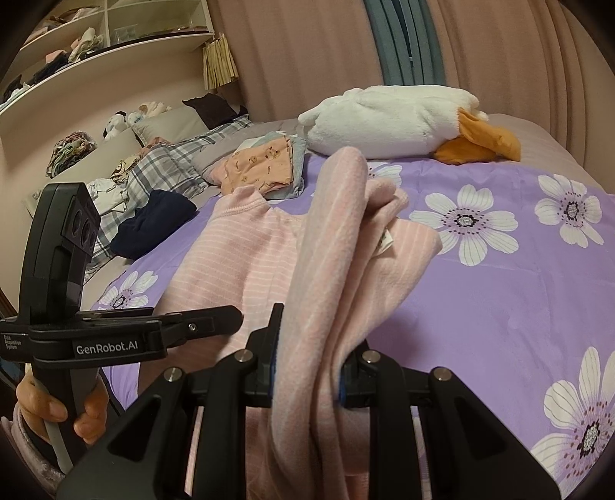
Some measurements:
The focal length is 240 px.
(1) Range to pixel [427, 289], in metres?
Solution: Roughly 0.300m from the viewpoint.
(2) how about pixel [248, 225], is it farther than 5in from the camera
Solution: yes
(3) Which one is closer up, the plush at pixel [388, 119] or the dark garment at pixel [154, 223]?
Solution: The plush is in front.
